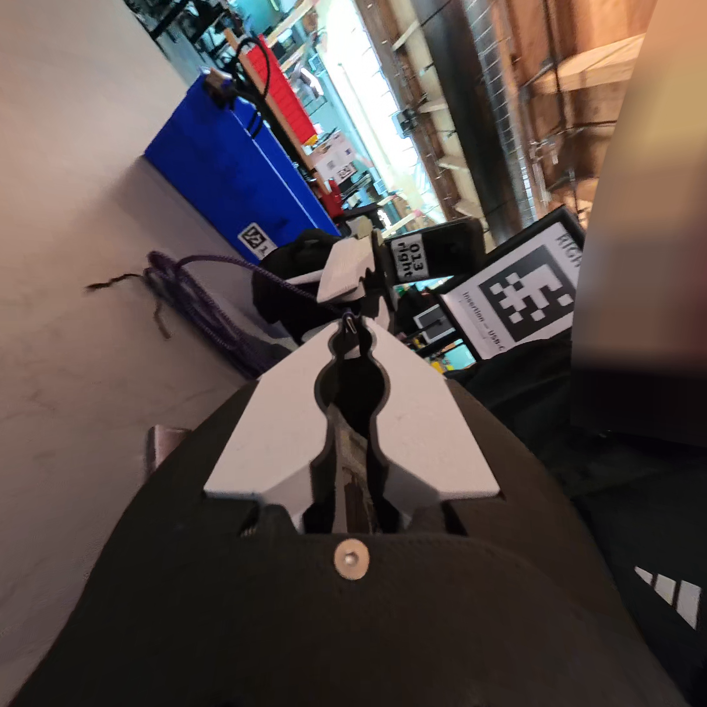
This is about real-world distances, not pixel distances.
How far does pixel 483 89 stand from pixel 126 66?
176.62 inches

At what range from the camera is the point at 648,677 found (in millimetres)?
41

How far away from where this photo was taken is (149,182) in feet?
0.961

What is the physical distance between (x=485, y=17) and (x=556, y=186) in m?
2.001

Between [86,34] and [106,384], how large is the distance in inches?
17.81

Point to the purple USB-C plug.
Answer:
[349,325]

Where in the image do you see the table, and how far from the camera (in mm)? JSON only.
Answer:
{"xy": [96, 354], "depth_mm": 163}

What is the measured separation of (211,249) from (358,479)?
1.157 ft

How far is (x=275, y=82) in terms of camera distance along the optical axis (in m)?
1.385

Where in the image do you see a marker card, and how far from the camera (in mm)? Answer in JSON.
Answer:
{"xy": [524, 294], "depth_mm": 634}

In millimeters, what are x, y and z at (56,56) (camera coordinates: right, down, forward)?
(-267, -266, 266)

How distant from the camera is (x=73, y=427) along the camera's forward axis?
0.137 m

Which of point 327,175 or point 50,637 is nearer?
point 50,637

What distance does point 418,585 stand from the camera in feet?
0.152

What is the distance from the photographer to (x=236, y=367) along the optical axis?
263 millimetres

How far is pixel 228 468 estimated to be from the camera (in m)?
0.068

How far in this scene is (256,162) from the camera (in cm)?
31.6

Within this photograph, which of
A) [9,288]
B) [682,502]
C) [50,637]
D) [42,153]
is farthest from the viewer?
[682,502]

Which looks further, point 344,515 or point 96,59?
point 96,59

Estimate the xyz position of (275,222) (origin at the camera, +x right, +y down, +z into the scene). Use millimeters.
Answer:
(-95, -160, 362)
